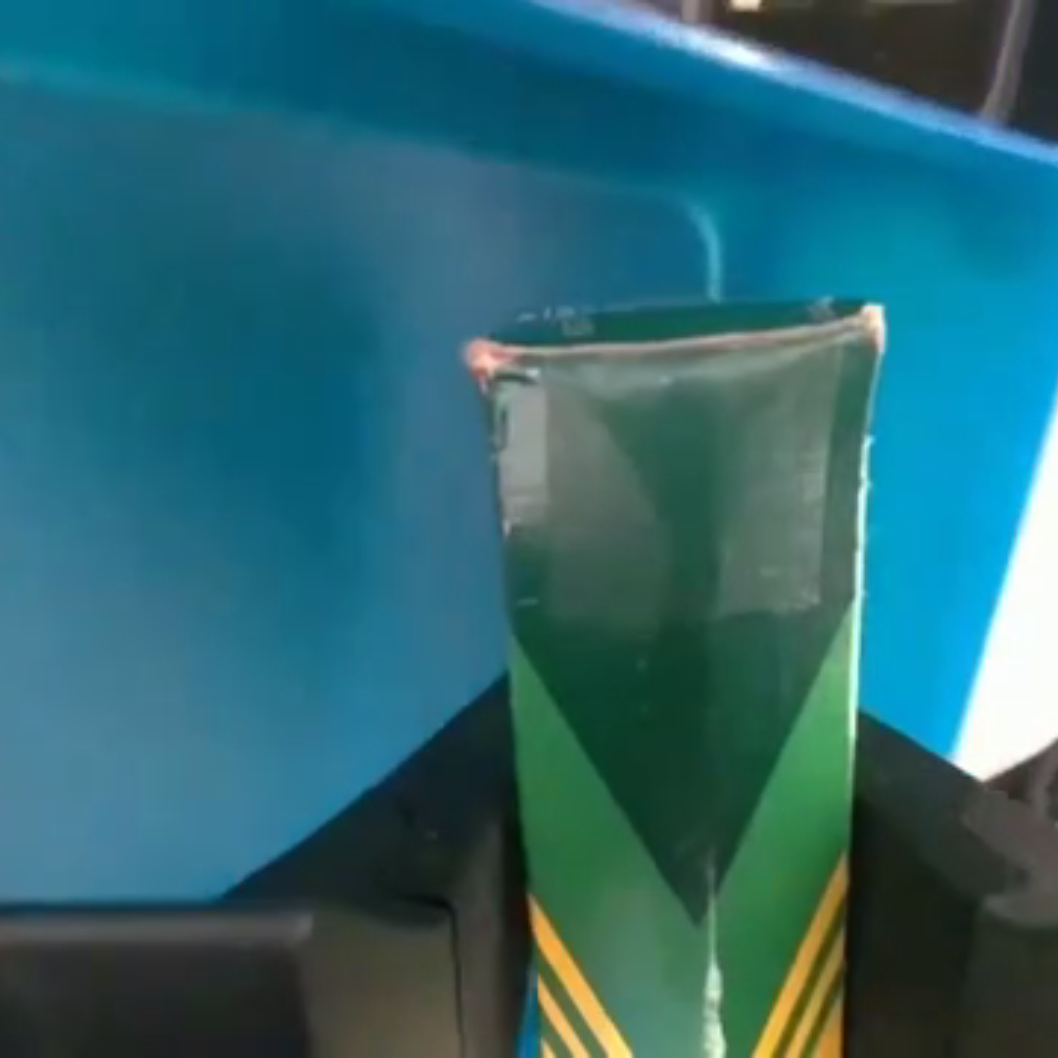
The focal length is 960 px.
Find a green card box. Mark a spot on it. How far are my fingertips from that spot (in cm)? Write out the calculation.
Where the fingertips would meet: pixel (656, 704), depth ≈ 11.0 cm
Green card box: pixel (674, 412), depth ≈ 6.2 cm
Ahead = object depth − fingertip depth = 6.2 − 11.0 = -4.8 cm
Right of the fingertips ≈ -0.3 cm
Down from the fingertips ≈ -2.7 cm
Straight-line distance = √(ahead² + right² + down²) = √((-4.8)² + (-0.3)² + (-2.7)²) = 5.5 cm
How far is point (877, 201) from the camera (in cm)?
15.5
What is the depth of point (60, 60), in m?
0.110
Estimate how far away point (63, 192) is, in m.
0.114
